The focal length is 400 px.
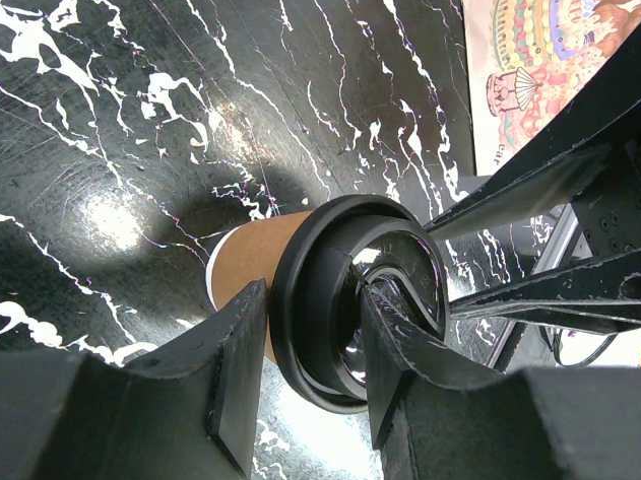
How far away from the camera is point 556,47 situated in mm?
306

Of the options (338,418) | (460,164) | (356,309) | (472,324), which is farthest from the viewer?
(472,324)

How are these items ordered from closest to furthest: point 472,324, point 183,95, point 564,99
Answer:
1. point 183,95
2. point 564,99
3. point 472,324

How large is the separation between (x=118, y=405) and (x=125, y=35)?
19.0cm

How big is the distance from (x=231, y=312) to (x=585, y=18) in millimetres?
335

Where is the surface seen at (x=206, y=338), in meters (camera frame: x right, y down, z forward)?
(-0.026, 0.022, 0.090)

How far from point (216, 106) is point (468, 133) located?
0.254 m

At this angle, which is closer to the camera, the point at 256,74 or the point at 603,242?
the point at 603,242

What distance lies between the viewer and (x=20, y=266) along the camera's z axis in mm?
160

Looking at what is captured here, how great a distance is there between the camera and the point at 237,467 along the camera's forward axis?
86 millimetres

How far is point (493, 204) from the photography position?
6.71 inches

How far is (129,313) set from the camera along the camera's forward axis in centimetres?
18.9

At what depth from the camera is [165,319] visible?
0.655 ft

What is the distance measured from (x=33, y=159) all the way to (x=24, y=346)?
78 mm

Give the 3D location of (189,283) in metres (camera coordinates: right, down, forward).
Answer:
(-0.069, 0.023, 0.207)

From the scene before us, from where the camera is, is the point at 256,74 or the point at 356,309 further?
the point at 256,74

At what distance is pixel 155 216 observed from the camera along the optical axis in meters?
0.194

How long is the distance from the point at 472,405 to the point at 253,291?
92 mm

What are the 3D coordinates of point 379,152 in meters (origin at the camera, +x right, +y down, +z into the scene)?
(0.044, -0.065, 0.295)

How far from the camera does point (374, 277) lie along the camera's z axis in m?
0.148

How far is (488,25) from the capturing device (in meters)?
0.339

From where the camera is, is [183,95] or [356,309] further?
[183,95]

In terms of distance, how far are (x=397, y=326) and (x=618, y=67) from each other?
0.113 metres
